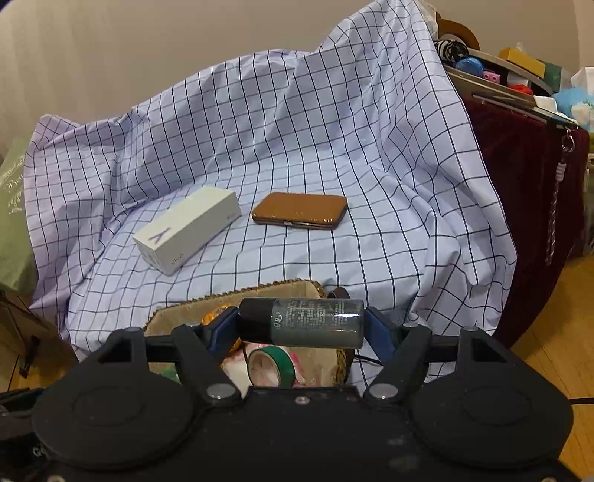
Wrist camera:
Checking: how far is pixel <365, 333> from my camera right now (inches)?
4.8 inches.
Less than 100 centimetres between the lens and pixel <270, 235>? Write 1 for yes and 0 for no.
1
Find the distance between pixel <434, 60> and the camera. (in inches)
It's 14.3 inches away.
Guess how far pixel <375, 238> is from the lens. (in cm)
The camera is 38.2 centimetres from pixel <375, 238>.
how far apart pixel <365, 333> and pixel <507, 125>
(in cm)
The distance is about 31.7 centimetres.
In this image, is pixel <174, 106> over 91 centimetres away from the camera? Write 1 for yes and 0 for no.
0
